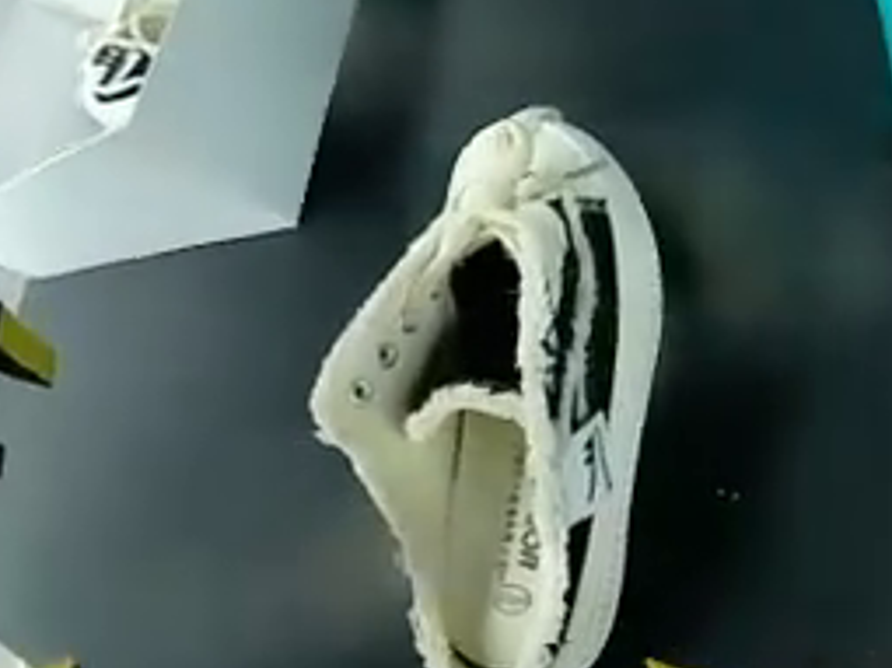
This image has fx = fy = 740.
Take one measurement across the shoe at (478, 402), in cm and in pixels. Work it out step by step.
Real size ≈ 13.2 cm
Edges: (320, 377), (641, 428)
Size in the image = √((641 - 320)² + (428 - 377)²) = 325 px
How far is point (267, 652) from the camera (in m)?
0.394
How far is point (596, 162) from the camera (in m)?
0.289
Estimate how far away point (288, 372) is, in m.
0.436
